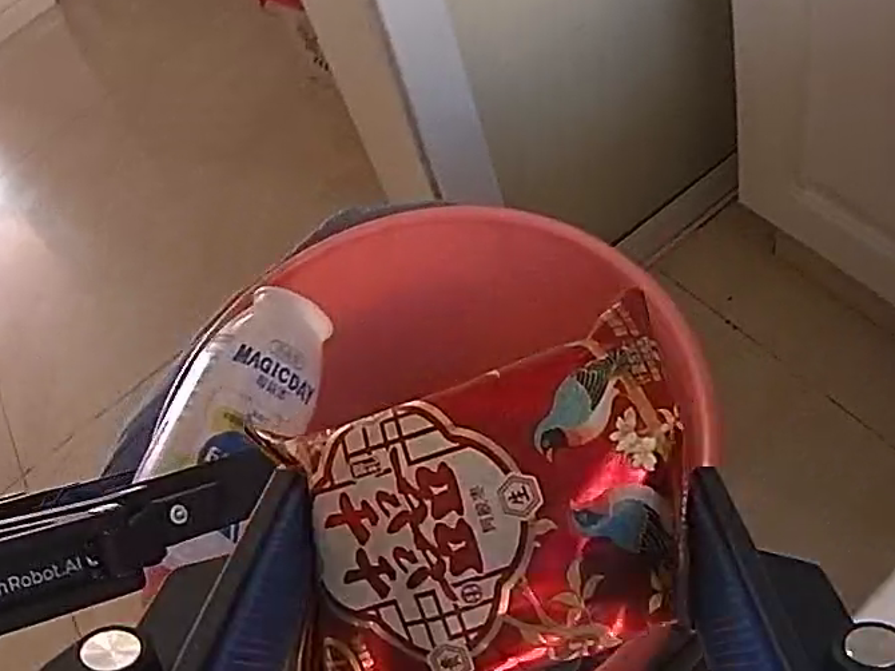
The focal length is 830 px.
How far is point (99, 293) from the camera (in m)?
1.173
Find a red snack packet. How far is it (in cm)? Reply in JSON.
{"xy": [496, 528], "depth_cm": 10.3}
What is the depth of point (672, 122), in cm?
85.7
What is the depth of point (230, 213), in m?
1.214
